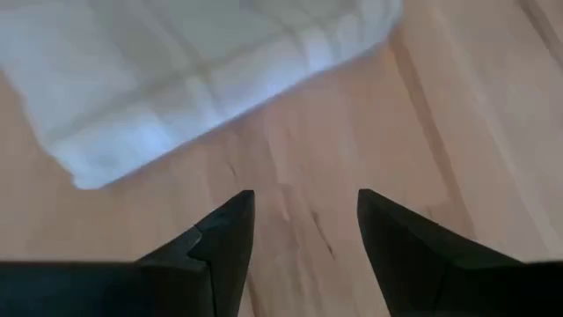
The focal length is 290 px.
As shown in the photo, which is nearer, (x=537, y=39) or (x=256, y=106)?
(x=256, y=106)

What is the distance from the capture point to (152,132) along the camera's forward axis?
136mm

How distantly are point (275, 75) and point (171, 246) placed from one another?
0.109 meters

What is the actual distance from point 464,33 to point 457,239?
0.194 meters

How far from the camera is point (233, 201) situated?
0.302 ft

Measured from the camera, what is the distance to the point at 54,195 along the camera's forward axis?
14.4 centimetres

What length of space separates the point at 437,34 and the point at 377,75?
6.0 cm

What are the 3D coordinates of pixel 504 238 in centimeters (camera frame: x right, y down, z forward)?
(12.7, 4.5, 15.8)

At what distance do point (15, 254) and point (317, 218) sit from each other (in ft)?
0.486

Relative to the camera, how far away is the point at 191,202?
0.490 feet

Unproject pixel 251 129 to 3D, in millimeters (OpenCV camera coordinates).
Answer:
(-16, -17, 164)

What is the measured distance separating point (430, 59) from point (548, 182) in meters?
0.104

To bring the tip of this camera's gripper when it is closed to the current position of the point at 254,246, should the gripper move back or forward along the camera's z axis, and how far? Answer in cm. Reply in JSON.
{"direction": "forward", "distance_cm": 3.6}

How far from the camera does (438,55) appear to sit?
192 millimetres

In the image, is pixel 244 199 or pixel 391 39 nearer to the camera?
pixel 244 199

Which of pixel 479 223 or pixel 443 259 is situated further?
pixel 479 223

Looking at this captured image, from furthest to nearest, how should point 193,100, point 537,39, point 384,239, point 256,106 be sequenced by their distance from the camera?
point 537,39
point 256,106
point 193,100
point 384,239

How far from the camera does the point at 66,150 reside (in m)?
0.126

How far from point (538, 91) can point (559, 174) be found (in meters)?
0.058

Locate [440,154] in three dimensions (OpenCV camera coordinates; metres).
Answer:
(0.097, -0.003, 0.170)

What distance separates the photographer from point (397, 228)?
0.251ft

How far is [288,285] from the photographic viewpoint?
0.464 feet

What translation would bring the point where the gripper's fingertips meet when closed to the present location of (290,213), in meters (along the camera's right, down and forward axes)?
(-0.005, 0.011, 0.043)

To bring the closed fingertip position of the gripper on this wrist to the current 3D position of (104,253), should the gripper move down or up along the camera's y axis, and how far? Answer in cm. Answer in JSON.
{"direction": "down", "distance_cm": 2.8}

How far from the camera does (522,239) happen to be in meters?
0.159

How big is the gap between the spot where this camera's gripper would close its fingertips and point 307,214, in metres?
0.045

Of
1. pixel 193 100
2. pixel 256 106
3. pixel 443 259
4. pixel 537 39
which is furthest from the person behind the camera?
pixel 537 39
